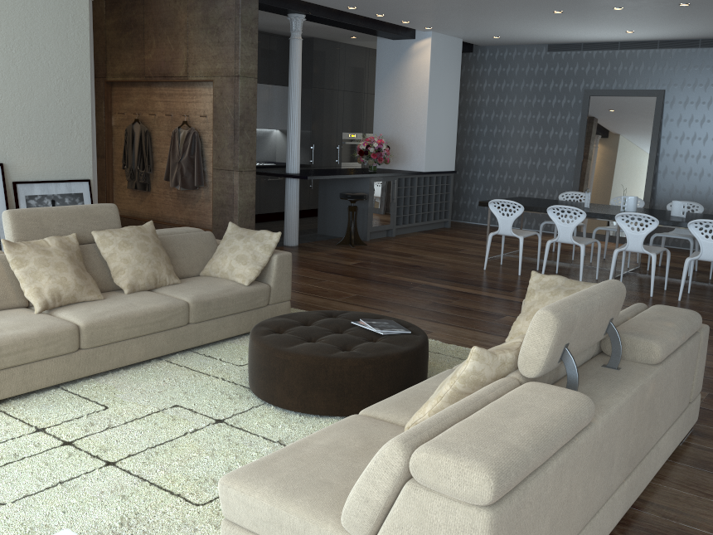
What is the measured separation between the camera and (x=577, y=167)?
11377 millimetres

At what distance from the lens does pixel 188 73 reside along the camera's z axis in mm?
8315

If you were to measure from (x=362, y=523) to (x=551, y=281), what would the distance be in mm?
2447

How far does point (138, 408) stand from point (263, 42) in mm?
8924

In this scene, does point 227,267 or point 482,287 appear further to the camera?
point 482,287

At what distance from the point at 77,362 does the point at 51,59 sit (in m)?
3.13

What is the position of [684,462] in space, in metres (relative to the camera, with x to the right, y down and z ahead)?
(1.60, 0.95, 3.55)

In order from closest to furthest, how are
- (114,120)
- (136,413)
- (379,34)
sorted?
(136,413) < (114,120) < (379,34)

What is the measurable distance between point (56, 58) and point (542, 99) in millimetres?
7857

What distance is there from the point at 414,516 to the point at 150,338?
119 inches

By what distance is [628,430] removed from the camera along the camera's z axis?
9.13 feet

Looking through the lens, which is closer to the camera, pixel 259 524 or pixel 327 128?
pixel 259 524

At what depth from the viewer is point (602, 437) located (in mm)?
2521

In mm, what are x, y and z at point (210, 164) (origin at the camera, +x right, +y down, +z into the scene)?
(-1661, -1176, 8430)

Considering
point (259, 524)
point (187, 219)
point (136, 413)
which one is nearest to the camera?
point (259, 524)

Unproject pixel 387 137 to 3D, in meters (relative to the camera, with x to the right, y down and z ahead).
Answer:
(0.49, -2.03, 11.44)

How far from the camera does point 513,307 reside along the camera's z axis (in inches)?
261

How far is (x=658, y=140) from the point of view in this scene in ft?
35.2

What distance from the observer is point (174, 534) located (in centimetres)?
276

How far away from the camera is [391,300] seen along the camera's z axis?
264 inches

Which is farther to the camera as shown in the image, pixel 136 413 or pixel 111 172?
pixel 111 172

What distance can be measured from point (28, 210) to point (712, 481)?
415 cm

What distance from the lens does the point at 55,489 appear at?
3.06m
